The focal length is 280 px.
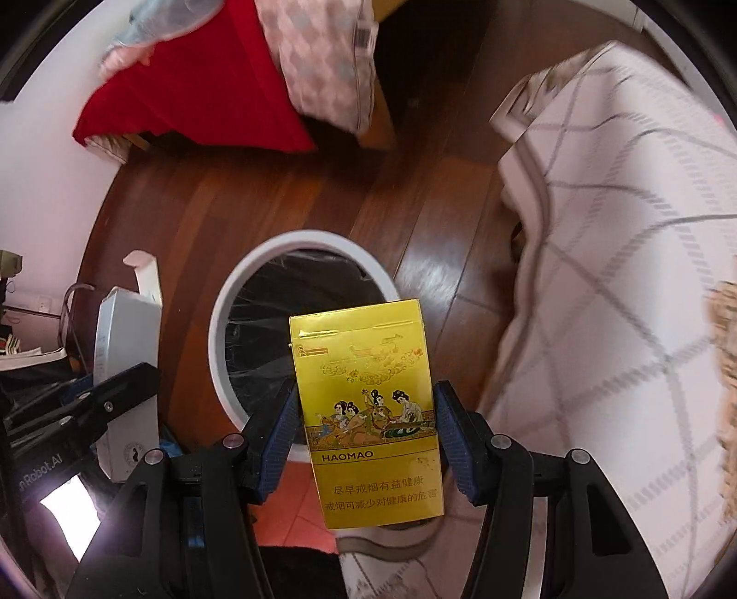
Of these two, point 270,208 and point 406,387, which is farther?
point 270,208

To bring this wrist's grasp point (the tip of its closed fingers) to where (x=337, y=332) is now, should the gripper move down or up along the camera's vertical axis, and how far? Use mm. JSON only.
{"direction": "up", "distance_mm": 29}

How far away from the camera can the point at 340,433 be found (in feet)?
0.354

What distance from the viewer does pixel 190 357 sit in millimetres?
665

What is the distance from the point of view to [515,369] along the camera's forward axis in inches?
8.00

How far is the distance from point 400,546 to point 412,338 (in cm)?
26.1

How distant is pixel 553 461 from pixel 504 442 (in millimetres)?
18

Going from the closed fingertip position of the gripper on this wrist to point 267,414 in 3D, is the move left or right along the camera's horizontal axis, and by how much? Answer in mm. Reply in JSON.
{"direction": "left", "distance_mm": 34}

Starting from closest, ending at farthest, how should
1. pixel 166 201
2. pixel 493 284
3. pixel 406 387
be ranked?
pixel 406 387, pixel 493 284, pixel 166 201

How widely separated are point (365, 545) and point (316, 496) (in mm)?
367

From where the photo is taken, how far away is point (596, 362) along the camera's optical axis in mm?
94

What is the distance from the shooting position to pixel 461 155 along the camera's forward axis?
54.6cm

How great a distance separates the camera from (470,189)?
53.2cm

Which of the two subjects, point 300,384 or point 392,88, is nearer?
point 300,384

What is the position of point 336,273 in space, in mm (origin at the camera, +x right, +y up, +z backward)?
(-37, 49, -346)

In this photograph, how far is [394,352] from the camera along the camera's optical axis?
11.3 cm

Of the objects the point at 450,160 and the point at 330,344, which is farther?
the point at 450,160

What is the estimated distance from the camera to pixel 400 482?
4.14 inches

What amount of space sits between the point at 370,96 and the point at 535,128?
0.275 m

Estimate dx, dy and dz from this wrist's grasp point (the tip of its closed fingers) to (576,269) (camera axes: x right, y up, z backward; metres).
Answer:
(0.129, 0.064, -0.011)

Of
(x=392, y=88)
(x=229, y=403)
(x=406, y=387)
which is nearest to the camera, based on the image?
(x=406, y=387)

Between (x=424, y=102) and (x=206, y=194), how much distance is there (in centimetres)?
69.8

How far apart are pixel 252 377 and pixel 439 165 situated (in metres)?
0.558

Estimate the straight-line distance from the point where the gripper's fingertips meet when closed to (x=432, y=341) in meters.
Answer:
0.405

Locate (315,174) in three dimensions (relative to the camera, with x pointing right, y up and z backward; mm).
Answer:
(-126, 340, -633)

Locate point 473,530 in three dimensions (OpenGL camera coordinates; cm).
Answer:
(6.3, -12.8, -12.3)

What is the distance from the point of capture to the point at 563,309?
0.146 m
